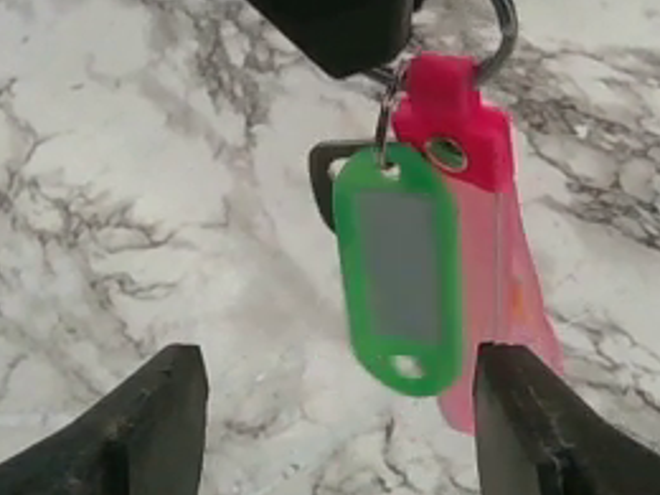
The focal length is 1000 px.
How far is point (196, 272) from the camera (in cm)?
40.1
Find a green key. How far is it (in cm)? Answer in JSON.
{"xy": [394, 209], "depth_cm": 16.4}
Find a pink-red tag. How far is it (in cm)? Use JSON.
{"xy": [445, 120], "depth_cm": 15.3}
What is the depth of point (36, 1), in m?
0.538
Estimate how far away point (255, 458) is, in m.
0.343
